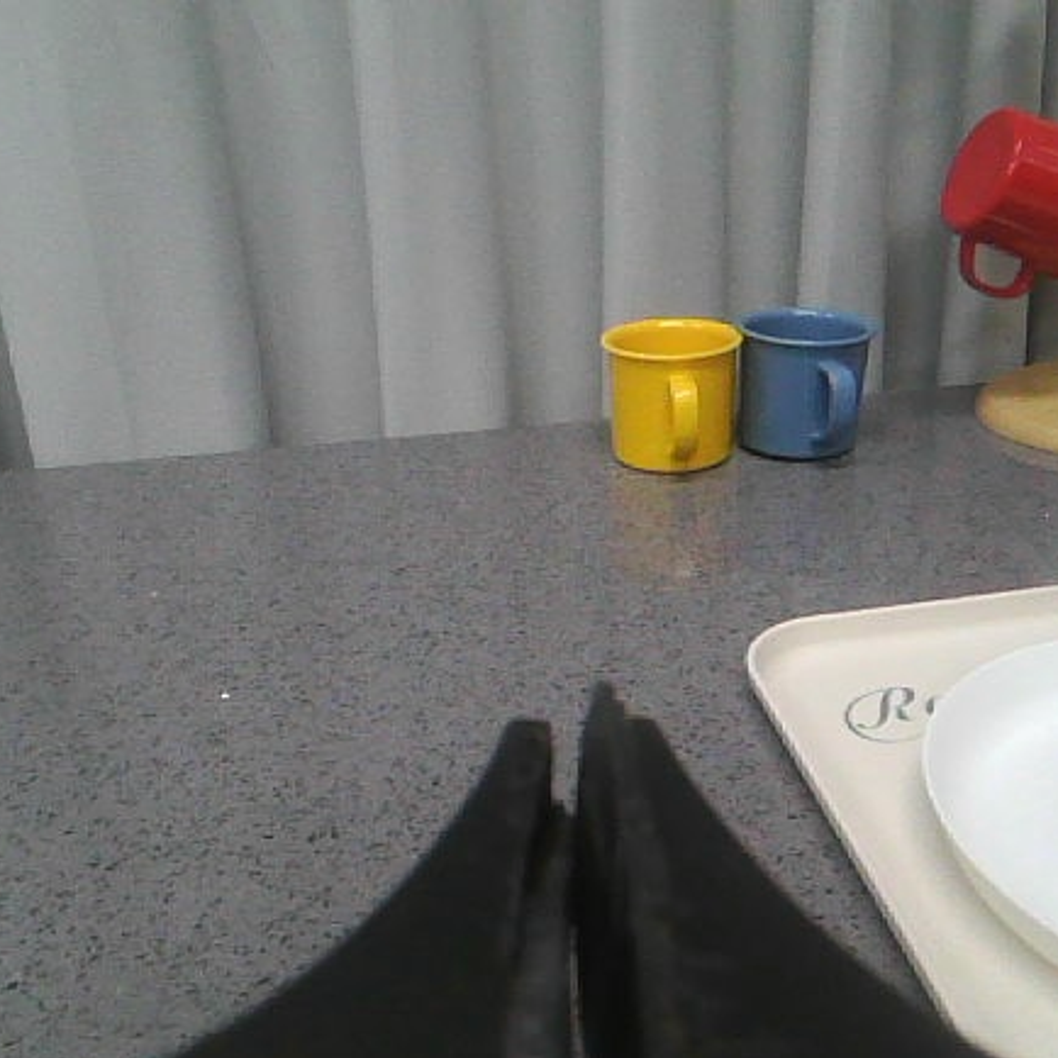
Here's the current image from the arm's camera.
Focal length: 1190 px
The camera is 9.3 inches above the table.
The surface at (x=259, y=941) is 0.0 inches above the table.
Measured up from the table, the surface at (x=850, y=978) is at 7.2 inches.
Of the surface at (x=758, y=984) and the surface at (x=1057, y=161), the surface at (x=1057, y=161) is lower.
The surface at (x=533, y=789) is 6.9 inches above the table.
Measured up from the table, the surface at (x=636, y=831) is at 7.0 inches.
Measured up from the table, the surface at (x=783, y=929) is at 7.1 inches.
